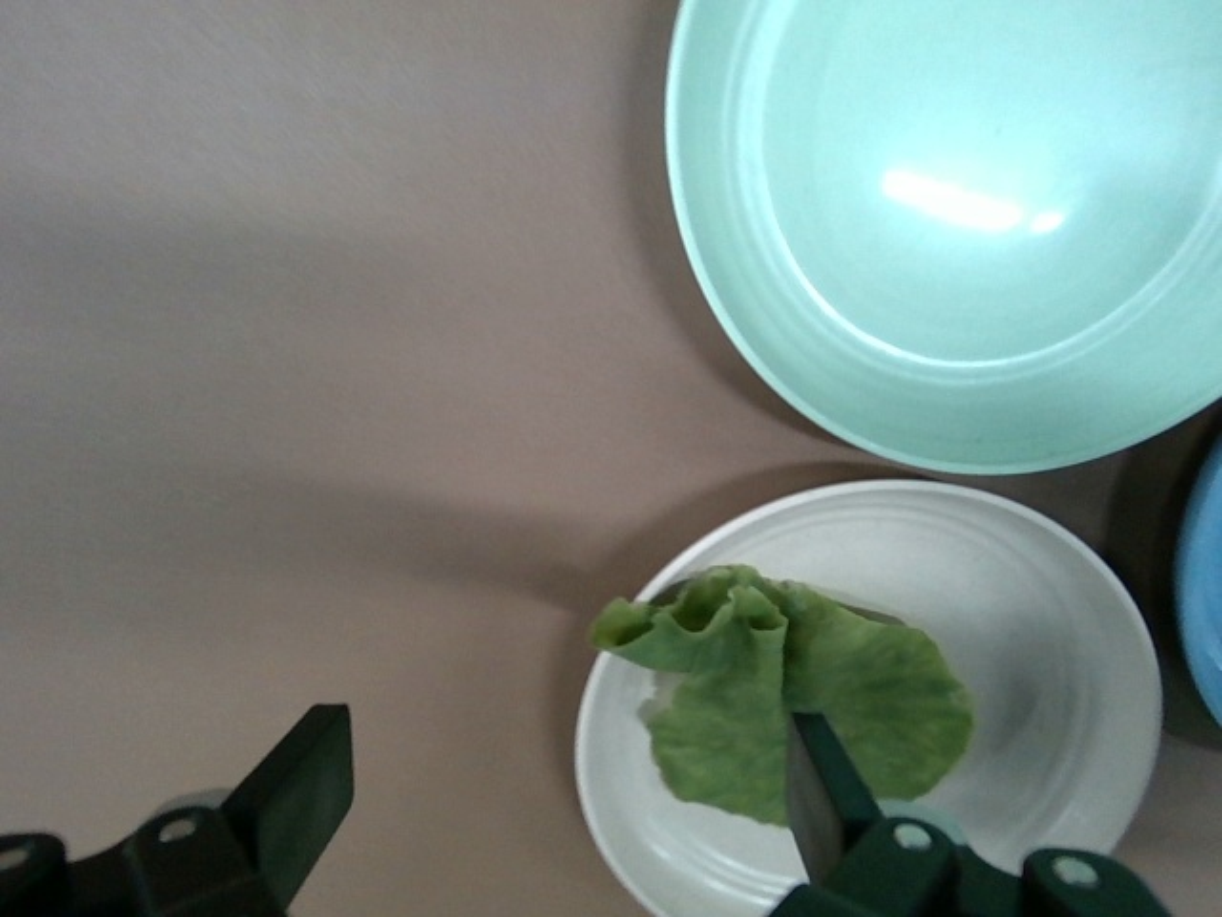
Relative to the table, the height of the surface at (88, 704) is 0.000 m.
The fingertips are 0.098 m off the table.
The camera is 0.238 m above the table.
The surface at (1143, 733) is 0.024 m above the table.
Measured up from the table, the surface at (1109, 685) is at 0.019 m.
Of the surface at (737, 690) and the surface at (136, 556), the surface at (737, 690) is higher.
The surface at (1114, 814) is 0.024 m above the table.
